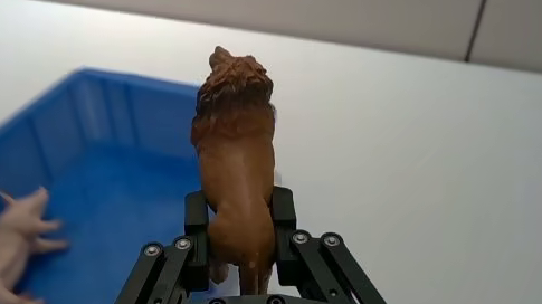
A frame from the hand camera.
1. Width of the lion please.
About 28 millimeters.
2. What's the real length of the lion, longest dimension?
around 76 millimeters
